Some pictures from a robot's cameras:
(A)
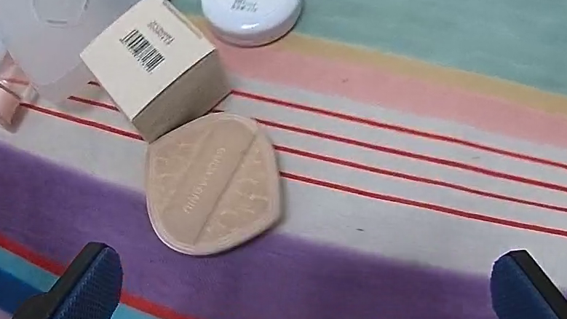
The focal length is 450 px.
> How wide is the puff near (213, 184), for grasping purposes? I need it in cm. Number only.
6
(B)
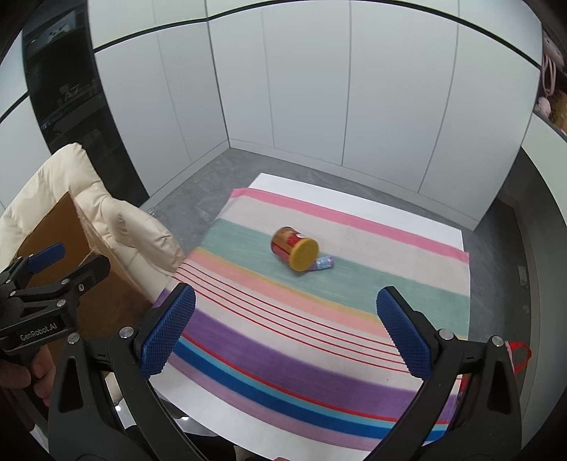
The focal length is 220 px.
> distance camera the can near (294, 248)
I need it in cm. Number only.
33
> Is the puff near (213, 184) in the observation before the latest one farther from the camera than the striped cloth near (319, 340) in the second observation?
No.
